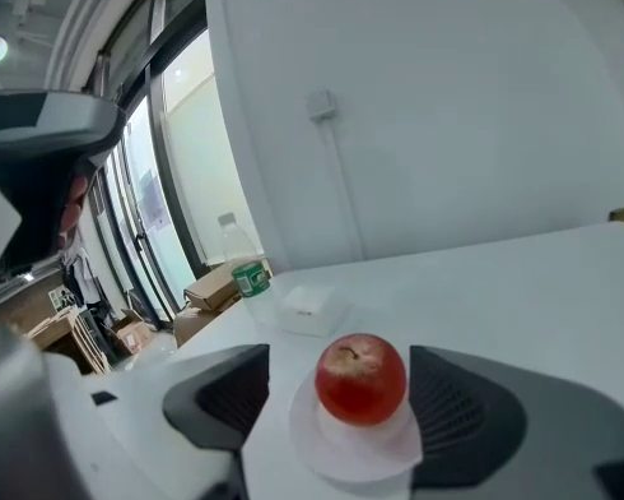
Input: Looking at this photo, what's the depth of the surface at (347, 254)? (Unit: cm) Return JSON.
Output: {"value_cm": 65.6}
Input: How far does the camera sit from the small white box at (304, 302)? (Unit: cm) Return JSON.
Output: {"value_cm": 30.4}
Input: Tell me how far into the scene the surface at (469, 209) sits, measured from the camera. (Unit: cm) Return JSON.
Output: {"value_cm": 45.8}
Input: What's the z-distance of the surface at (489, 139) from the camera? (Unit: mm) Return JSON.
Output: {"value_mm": 369}
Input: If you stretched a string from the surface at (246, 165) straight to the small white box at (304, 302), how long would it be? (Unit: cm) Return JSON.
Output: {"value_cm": 56.8}
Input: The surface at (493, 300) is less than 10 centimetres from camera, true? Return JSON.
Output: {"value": false}
